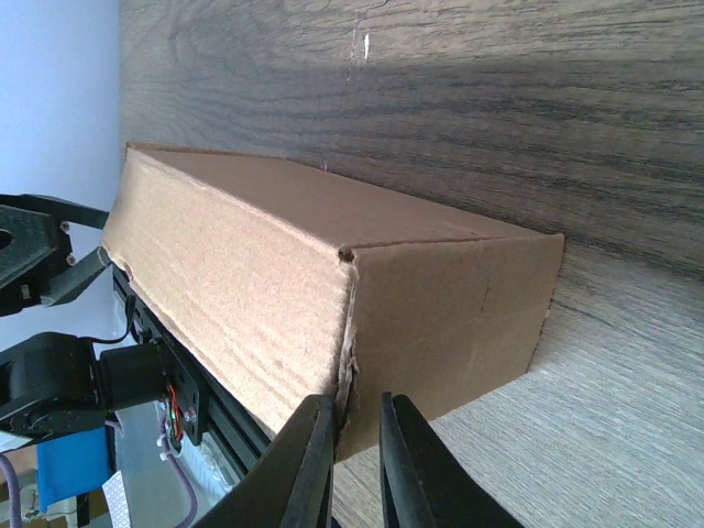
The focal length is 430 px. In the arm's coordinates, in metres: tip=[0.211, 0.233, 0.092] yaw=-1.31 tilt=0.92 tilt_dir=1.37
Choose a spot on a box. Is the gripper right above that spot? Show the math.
Box: at (304, 279)
Where the gripper would land: (367, 414)
Error right in the image ≈ -0.010 m
Error up in the image ≈ 0.032 m
Image right, in the arm's axes = (cos(yaw), sin(yaw)) = (cos(-1.31), sin(-1.31)) = (0.258, -0.966)
Image up, in the arm's axes = (-sin(yaw), cos(yaw)) = (0.966, 0.258)
Move = error right * image right + error up * image up = -0.010 * (0.258, -0.966) + 0.032 * (0.966, 0.258) = (0.028, 0.018) m
Goal = tip + move = (0.211, 0.233) + (0.028, 0.018) = (0.239, 0.251) m
Distance to move = sqrt(0.028^2 + 0.018^2) = 0.033 m
Lined up (within 0.02 m)? 0.033 >= 0.02, so no
